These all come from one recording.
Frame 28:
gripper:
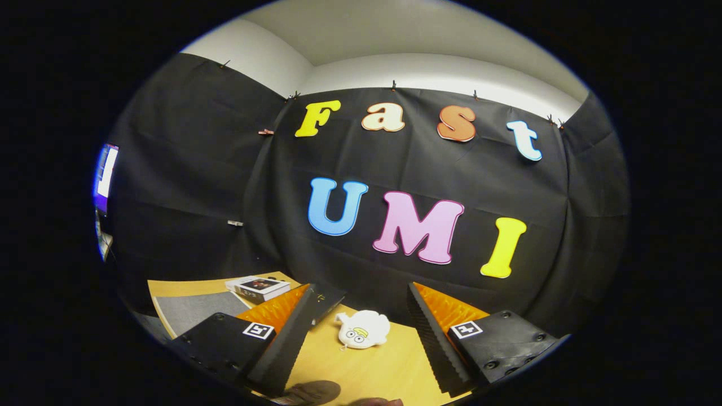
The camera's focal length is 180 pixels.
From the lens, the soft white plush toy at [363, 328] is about 45.3 centimeters away.
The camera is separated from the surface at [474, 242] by 69.0 centimeters.
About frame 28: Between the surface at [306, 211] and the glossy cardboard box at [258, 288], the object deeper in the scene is the surface at [306, 211].
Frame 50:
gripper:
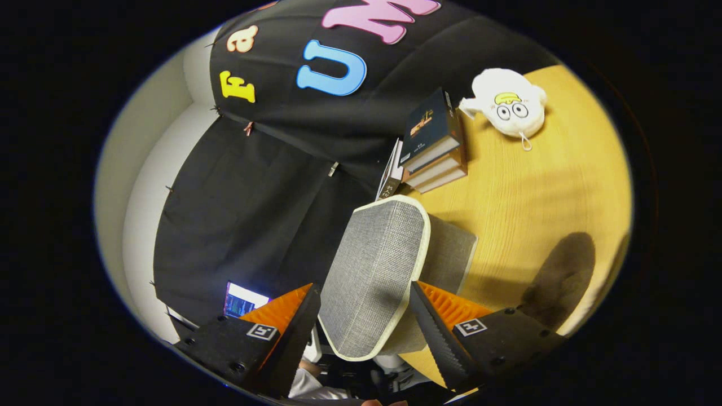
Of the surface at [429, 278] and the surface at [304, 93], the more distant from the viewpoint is the surface at [304, 93].
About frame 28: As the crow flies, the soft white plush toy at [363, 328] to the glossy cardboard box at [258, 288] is 40.9 centimeters.
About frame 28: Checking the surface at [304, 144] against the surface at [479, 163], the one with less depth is the surface at [479, 163].
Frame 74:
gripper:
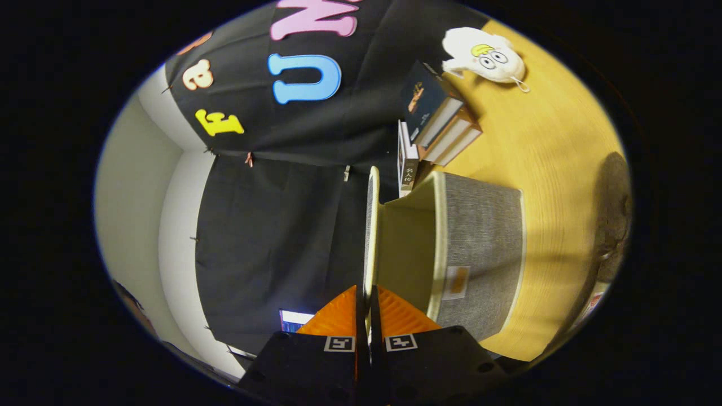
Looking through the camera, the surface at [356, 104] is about 67.8 centimeters away.
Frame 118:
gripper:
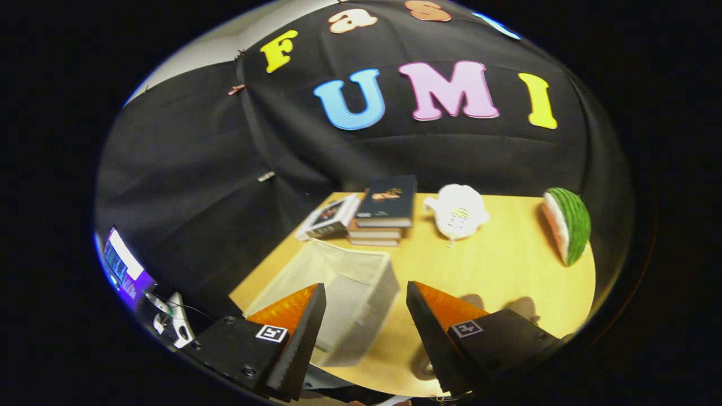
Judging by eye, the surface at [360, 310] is 21.9 centimeters from the camera.
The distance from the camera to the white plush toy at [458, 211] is 46.1 centimeters.
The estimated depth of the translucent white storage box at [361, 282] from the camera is 42.6 centimeters.
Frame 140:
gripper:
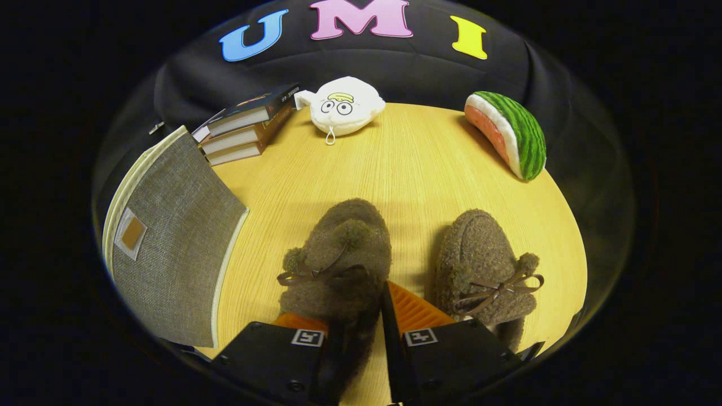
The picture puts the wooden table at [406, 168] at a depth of 28.3 centimeters.
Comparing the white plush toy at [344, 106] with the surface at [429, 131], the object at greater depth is the surface at [429, 131].
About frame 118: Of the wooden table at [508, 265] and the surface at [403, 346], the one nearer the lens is the surface at [403, 346].
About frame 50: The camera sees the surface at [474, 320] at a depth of 6.4 centimeters.
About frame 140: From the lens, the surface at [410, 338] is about 6.0 centimeters away.
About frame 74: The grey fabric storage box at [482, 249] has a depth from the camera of 16.6 centimeters.
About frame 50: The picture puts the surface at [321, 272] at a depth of 110.7 centimeters.
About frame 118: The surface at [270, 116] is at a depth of 83.4 centimeters.
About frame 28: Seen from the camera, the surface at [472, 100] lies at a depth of 74.0 centimeters.
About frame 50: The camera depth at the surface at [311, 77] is 57.8 centimeters.
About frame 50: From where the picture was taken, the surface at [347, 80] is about 56.8 centimeters away.
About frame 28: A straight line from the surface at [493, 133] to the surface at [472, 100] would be 28.0 centimeters long.
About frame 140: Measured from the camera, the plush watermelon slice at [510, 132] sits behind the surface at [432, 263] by 4.7 centimeters.
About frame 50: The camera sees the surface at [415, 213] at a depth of 20.9 centimeters.
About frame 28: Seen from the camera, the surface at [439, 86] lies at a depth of 83.2 centimeters.
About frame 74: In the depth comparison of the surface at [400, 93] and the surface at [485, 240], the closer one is the surface at [485, 240].
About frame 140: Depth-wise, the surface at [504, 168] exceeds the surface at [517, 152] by 5.2 centimeters.
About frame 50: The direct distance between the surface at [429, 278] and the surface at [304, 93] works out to 96.2 centimeters.
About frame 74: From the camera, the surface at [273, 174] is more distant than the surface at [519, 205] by 93.8 centimeters.
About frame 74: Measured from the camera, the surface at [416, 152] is 41.8 centimeters away.
